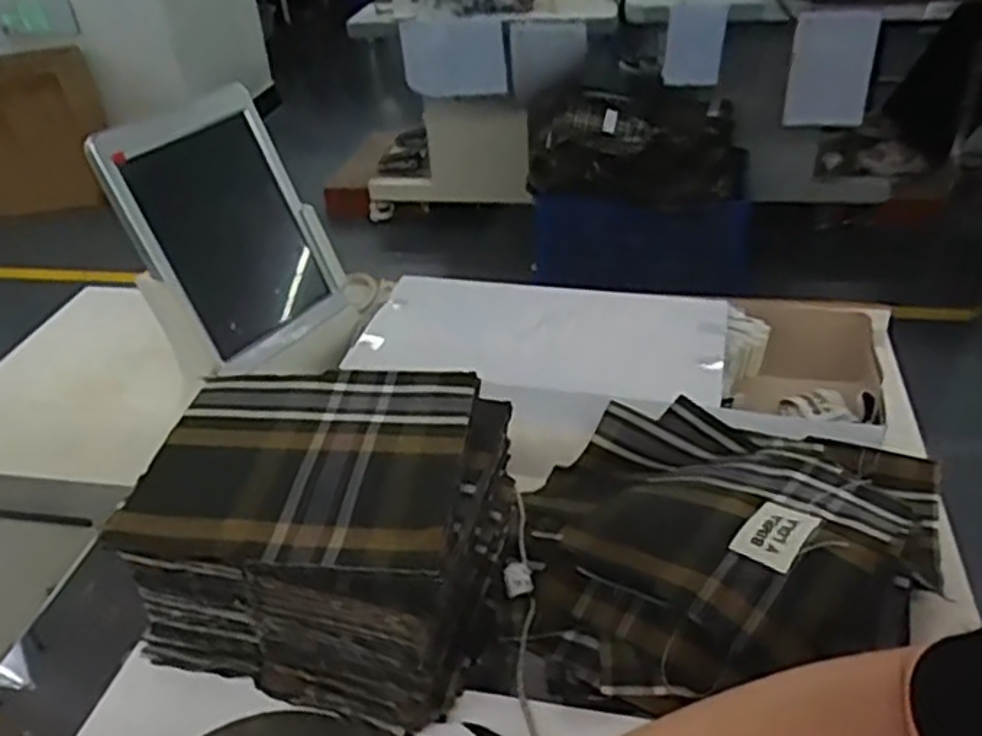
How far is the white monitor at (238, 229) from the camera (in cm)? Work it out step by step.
Edge pixels: (202, 97), (319, 373)
Physical size ~ 23.7 cm
Apparent size = sqrt((319 - 202)**2 + (373 - 97)**2) = 300 px
Focal length ~ 860 px
Distance from the camera = focal length * physical size / apparent size = 860 * 23.7 / 300 = 67.9 cm
